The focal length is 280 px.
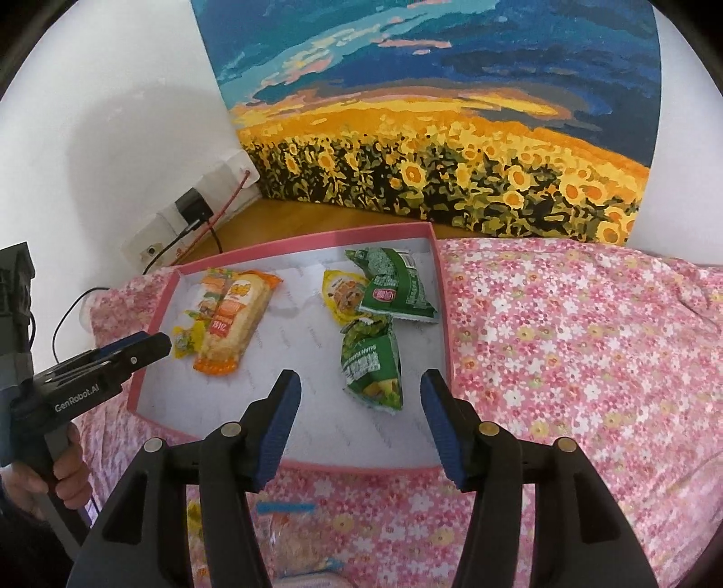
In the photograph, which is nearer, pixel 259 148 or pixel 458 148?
pixel 458 148

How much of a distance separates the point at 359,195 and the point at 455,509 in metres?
0.318

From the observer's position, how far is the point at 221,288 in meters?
0.239

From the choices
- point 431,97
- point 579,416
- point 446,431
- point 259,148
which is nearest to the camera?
point 446,431

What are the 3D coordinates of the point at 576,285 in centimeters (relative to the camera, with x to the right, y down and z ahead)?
(17.1, -1.4, 17.3)

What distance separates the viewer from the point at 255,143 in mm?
331

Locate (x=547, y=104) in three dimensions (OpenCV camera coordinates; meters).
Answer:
(0.136, -0.145, 0.130)

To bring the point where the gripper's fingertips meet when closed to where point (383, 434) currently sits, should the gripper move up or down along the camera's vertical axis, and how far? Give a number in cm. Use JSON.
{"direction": "down", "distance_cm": 4.5}

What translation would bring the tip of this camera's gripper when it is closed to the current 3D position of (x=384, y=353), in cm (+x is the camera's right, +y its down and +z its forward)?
(1.1, -1.0, 1.8)

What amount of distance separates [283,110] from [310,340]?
0.270 metres

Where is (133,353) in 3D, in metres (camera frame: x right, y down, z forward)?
(-0.160, 0.035, 0.143)

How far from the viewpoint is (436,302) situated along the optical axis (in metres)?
0.192

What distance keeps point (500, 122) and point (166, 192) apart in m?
0.430

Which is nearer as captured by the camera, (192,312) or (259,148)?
(192,312)

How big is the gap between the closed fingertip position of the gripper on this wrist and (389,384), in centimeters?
1.7

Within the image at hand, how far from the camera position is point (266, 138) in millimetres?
314

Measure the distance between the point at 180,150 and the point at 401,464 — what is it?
1.504 feet

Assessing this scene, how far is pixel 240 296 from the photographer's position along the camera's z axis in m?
0.223

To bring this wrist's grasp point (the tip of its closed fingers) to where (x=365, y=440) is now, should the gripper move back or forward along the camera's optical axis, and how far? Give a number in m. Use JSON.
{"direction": "forward", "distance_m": 0.031}

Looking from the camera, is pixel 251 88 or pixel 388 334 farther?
pixel 251 88

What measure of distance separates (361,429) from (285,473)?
63 millimetres

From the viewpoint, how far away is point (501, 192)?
21.2 cm

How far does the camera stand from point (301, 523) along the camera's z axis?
0.134 metres

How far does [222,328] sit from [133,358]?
8.3 centimetres

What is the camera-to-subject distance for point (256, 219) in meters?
0.387

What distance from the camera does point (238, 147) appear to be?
0.352 metres

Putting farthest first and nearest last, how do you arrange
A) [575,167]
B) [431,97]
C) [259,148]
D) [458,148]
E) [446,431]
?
[259,148], [458,148], [431,97], [575,167], [446,431]
